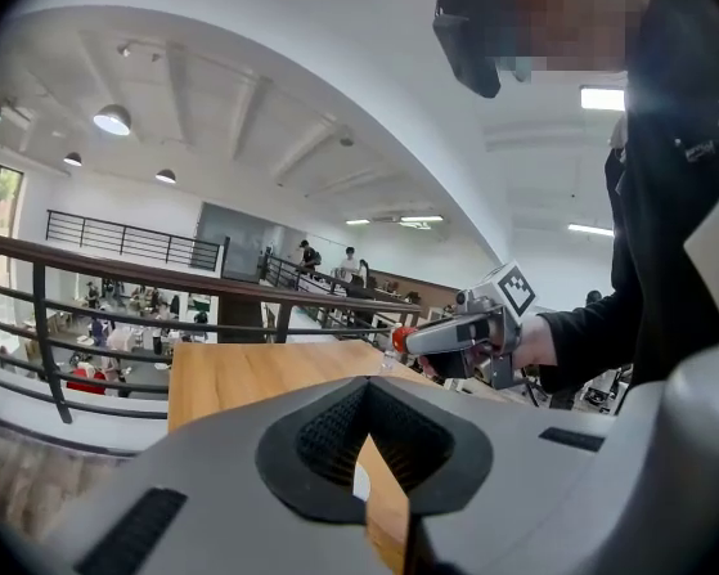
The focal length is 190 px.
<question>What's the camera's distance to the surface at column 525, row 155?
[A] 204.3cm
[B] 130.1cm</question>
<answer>B</answer>
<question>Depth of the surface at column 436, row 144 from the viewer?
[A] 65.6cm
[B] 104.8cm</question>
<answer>B</answer>
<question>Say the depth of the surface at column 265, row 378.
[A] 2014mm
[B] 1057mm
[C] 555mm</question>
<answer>C</answer>
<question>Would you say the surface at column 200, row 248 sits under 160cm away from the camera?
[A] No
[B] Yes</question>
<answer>A</answer>
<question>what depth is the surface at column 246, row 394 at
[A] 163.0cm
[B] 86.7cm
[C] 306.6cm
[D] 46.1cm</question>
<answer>D</answer>
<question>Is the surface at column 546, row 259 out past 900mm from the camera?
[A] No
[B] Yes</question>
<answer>B</answer>
